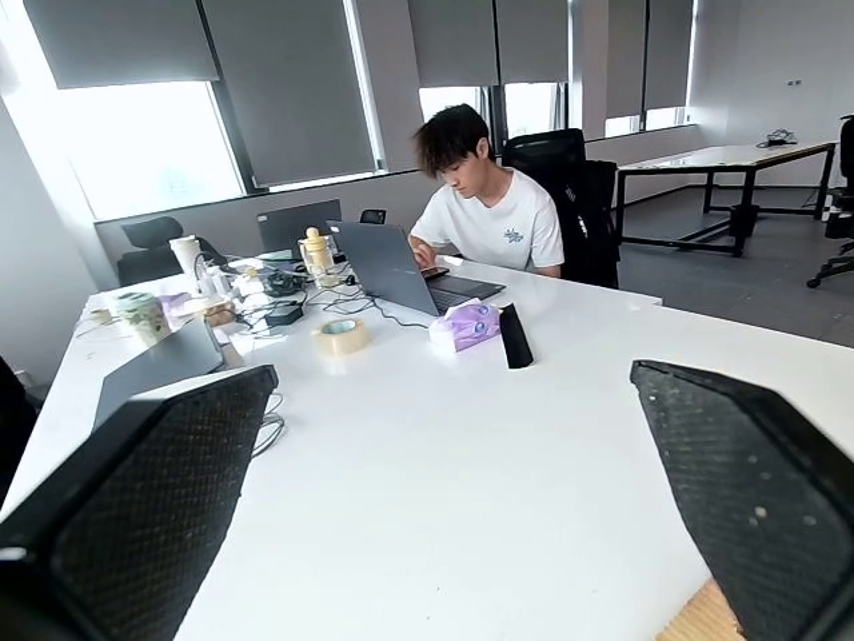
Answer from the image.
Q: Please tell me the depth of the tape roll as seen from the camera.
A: 834 mm.
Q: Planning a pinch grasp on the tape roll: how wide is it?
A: 106 mm.
